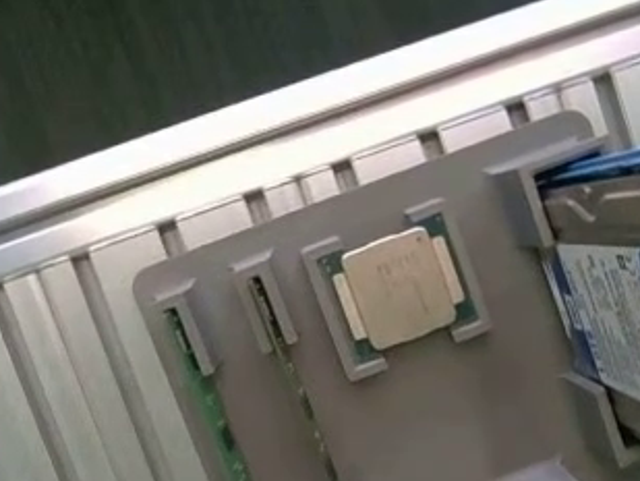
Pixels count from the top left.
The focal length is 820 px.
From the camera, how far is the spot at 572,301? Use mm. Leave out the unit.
322
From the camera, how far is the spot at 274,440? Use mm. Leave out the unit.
347
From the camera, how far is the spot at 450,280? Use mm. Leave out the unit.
337
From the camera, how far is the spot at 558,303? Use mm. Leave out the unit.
340
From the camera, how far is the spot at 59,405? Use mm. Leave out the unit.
354
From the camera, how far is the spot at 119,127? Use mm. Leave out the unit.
1182
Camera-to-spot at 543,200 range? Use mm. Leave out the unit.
317
